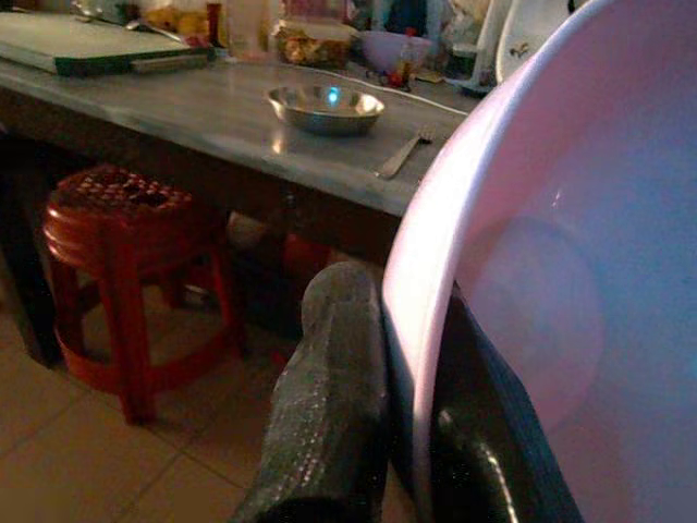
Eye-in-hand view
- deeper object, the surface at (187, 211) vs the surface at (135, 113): surface at (187, 211)
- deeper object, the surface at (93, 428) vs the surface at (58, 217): surface at (93, 428)
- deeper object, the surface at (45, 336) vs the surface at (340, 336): surface at (45, 336)
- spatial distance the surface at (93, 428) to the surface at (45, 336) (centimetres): 25
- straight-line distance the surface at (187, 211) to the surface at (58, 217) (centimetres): 21
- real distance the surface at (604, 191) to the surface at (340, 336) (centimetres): 10
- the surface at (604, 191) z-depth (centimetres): 13
